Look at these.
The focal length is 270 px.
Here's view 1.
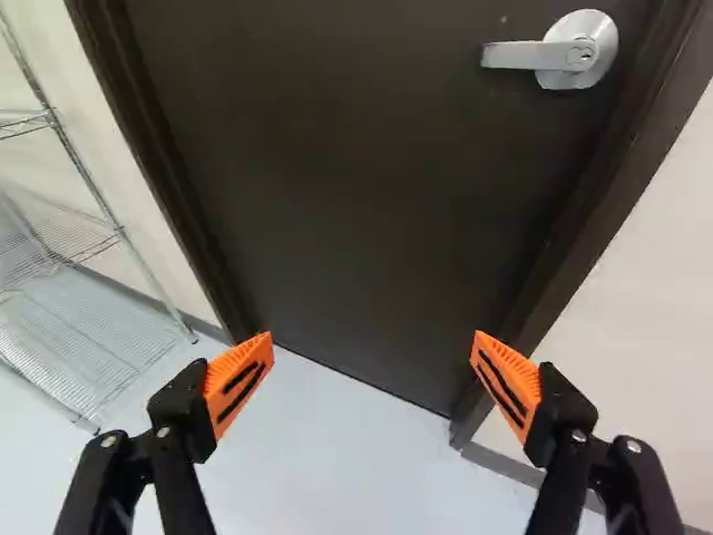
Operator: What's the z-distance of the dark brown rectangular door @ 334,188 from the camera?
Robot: Approximately 0.559 meters.
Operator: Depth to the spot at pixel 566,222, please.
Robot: Approximately 0.391 meters.
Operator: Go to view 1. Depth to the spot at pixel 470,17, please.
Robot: Approximately 0.331 meters.
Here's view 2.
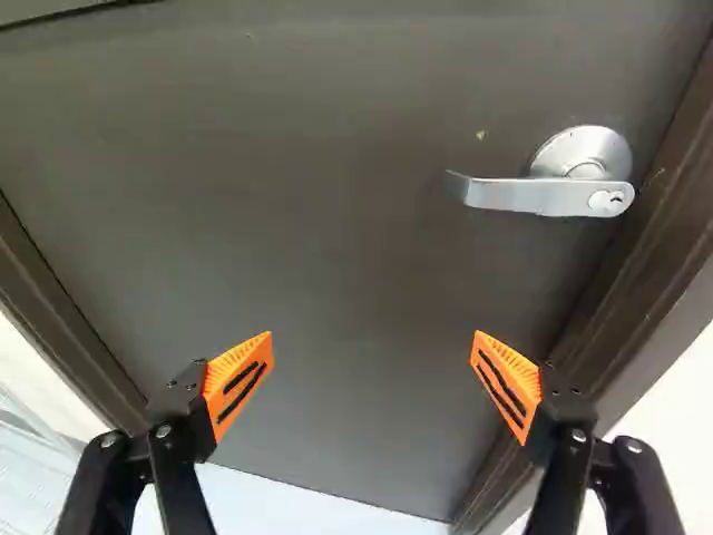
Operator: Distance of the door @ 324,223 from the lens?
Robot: Approximately 0.331 meters.
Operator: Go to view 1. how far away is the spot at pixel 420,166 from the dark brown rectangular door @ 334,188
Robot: Approximately 0.188 meters.
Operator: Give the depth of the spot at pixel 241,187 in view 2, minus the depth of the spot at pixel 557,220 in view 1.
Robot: -0.091 meters.
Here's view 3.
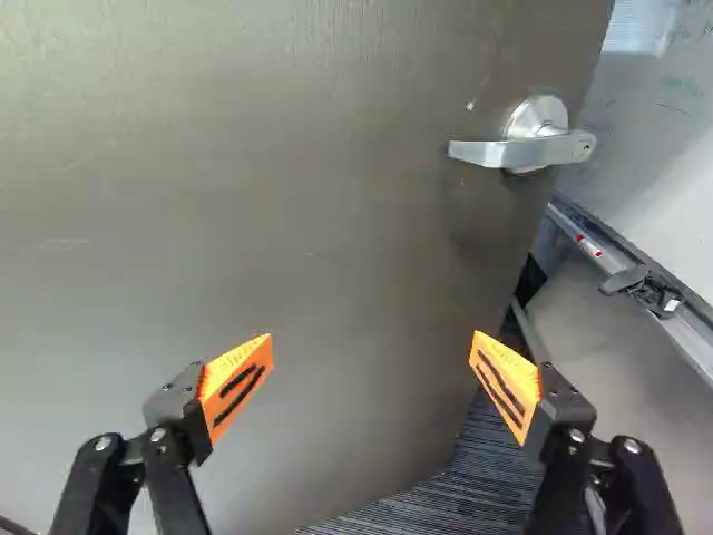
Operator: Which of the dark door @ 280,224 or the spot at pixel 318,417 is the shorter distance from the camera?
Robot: The dark door @ 280,224.
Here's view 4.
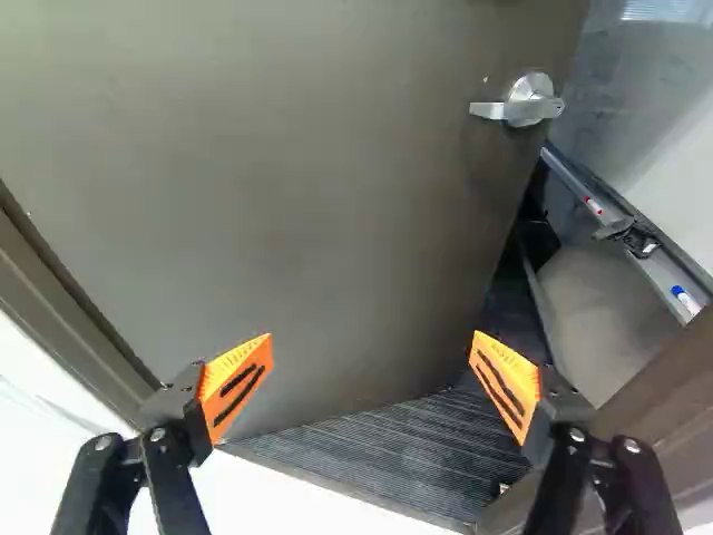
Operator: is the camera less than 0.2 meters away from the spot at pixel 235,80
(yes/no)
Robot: No.
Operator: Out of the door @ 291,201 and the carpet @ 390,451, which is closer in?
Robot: The door.
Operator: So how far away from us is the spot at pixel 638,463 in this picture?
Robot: Approximately 0.092 meters.
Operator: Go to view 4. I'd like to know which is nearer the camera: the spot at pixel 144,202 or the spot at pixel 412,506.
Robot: The spot at pixel 144,202.
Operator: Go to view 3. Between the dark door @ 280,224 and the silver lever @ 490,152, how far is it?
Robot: Approximately 0.219 meters.
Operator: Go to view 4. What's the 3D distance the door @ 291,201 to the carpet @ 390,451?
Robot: Approximately 0.894 meters.
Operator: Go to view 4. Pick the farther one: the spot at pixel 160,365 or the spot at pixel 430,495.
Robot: The spot at pixel 430,495.
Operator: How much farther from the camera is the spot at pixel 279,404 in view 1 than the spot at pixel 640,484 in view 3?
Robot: 0.912 meters.
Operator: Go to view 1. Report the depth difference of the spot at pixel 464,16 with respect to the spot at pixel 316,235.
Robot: Approximately -0.329 meters.
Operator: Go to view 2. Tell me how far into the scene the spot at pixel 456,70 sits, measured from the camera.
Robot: Approximately 0.231 meters.
